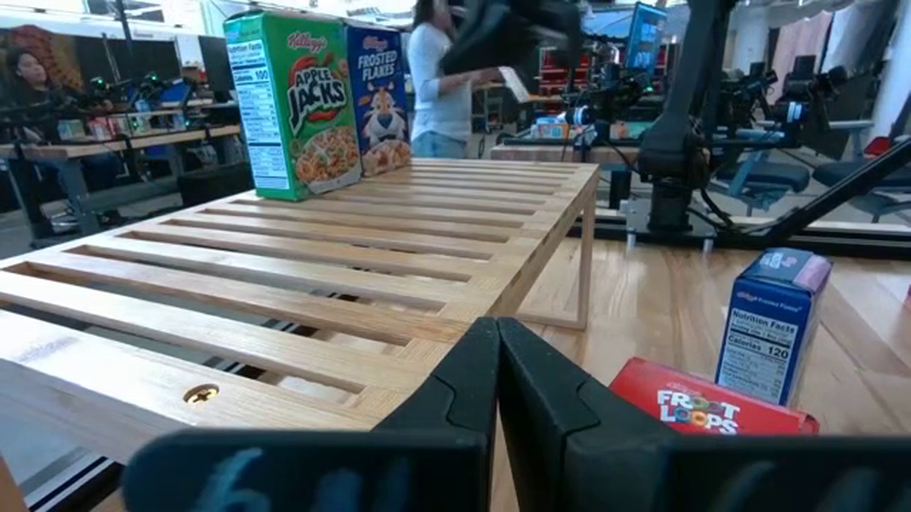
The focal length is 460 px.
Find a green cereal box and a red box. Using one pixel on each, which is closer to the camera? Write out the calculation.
Green cereal box: pixel (286, 47), depth ≈ 29.9 cm
Red box: pixel (701, 407), depth ≈ 17.6 cm
Depths: 17.6 < 29.9
Closer: red box
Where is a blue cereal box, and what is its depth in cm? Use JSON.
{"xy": [779, 285], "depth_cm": 28.0}
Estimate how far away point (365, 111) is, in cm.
38.2
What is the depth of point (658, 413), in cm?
17.6
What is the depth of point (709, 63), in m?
0.63
